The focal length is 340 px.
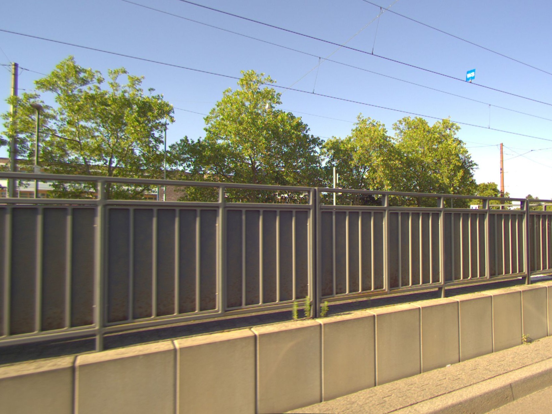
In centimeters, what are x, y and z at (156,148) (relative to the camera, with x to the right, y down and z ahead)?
(-1095, -519, 3214)

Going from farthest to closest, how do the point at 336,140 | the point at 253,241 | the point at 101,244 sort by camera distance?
1. the point at 336,140
2. the point at 253,241
3. the point at 101,244

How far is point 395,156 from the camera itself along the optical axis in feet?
106

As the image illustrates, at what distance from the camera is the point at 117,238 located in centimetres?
205

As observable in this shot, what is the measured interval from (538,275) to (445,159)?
37812mm

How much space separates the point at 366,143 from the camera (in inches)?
1286

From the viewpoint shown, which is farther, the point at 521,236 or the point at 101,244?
the point at 521,236

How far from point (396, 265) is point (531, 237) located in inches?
85.4

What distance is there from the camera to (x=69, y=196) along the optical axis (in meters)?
1.96

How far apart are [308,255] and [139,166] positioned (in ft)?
90.6

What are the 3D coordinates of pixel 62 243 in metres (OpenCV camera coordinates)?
(-1.17, 0.19, 1.96)

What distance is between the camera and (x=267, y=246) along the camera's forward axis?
7.95 feet

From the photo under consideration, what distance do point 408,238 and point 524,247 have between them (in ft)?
6.19

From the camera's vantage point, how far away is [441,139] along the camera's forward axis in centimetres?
3688

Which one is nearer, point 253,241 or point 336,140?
point 253,241

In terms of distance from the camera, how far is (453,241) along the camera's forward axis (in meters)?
3.31

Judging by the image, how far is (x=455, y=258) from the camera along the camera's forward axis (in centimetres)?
327

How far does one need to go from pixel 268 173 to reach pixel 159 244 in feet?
92.5

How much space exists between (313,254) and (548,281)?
313 centimetres

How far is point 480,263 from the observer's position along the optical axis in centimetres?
342

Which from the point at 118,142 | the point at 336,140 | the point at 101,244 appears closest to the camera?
the point at 101,244

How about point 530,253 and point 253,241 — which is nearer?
point 253,241

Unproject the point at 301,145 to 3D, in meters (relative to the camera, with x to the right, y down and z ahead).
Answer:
(2.33, -5.32, 30.29)
